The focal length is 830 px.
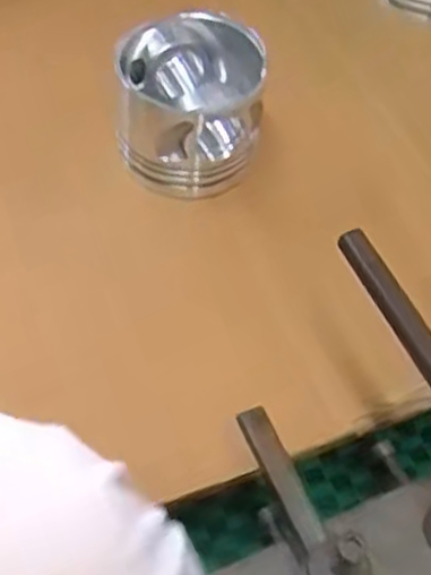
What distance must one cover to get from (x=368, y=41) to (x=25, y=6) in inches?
10.87

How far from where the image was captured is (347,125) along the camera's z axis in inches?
21.24

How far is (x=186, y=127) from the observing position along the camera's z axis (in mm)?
448

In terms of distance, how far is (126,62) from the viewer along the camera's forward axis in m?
0.478

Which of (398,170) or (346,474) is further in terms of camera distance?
(398,170)

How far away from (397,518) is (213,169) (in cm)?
23.5

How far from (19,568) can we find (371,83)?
0.448 m

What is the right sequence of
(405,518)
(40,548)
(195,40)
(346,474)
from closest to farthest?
(40,548) → (405,518) → (346,474) → (195,40)

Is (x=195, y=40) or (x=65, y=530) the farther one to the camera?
(x=195, y=40)

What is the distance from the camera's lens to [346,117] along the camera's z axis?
1.785 ft

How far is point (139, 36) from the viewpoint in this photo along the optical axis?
0.473m

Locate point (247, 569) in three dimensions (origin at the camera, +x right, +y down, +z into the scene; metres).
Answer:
(0.011, 0.106, 0.329)

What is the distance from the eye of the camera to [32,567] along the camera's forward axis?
0.661 ft

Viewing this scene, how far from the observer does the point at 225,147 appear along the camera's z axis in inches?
19.01

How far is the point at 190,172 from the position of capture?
49.6cm

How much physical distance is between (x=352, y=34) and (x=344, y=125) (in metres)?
0.100

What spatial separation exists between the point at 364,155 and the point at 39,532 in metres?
0.374

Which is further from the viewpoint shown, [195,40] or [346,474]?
[195,40]

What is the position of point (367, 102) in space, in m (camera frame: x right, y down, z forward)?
(0.102, -0.125, 0.554)

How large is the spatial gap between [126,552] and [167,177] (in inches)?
12.50

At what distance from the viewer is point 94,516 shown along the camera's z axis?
0.709 ft

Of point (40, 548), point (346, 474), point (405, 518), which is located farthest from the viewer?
point (346, 474)

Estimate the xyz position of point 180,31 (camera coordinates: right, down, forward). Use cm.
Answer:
(-2.1, -15.4, 48.3)
